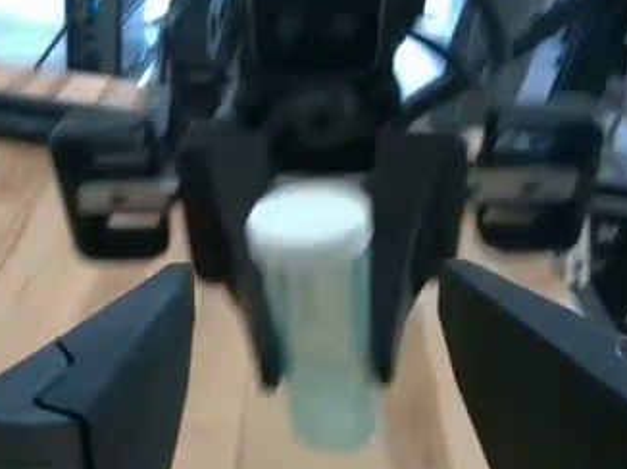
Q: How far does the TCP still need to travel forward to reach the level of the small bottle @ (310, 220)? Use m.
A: ~0.027 metres
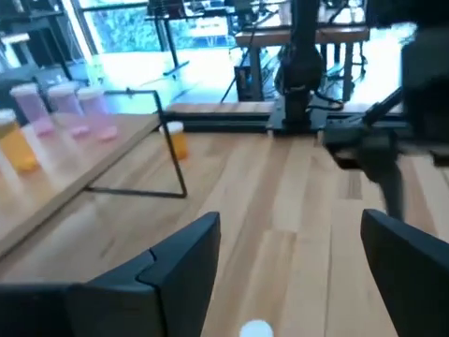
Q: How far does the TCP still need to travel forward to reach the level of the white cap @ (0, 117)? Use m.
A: ~0.189 metres
